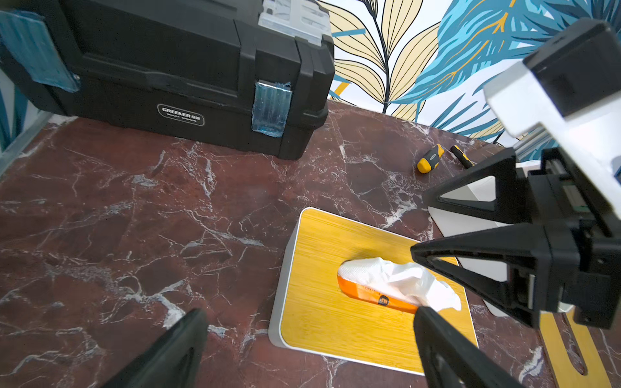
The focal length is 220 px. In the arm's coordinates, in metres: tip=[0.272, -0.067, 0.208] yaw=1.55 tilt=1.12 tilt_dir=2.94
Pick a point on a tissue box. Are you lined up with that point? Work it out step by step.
Tissue box: pixel (322, 322)
Going straight down, the gripper lands at: (251, 343)
Offset right in the image ≈ 0.049 m
Offset up in the image ≈ 0.011 m
Image right, in the arm's axes = (cos(yaw), sin(yaw)) = (cos(1.55), sin(1.55)) = (0.021, 1.000)
Image up, in the arm's axes = (-sin(yaw), cos(yaw)) = (-1.000, 0.021)
Move = offset right × image right + offset up × image up = 0.049 × (0.021, 1.000) + 0.011 × (-1.000, 0.021) = (-0.010, 0.049) m
New position = tip + move = (0.272, -0.067) + (-0.010, 0.049) = (0.262, -0.018) m
Length of the move = √((-0.010)² + 0.049²) = 0.050 m
Lined up (within 0.02 m)? 0.050 ≥ 0.02, so no
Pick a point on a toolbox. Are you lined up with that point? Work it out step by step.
Toolbox: pixel (216, 71)
Going straight down, the gripper lands at: (251, 343)
Offset right in the image ≈ -0.095 m
Offset up in the image ≈ 0.251 m
Image right, in the arm's axes = (cos(yaw), sin(yaw)) = (cos(1.55), sin(1.55)) = (0.021, 1.000)
Image up, in the arm's axes = (-sin(yaw), cos(yaw)) = (-1.000, 0.021)
Move = offset right × image right + offset up × image up = -0.095 × (0.021, 1.000) + 0.251 × (-1.000, 0.021) = (-0.253, -0.090) m
New position = tip + move = (0.272, -0.067) + (-0.253, -0.090) = (0.019, -0.157) m
Length of the move = √((-0.253)² + (-0.090)²) = 0.269 m
Lined up (within 0.02 m)? 0.269 ≥ 0.02, so no
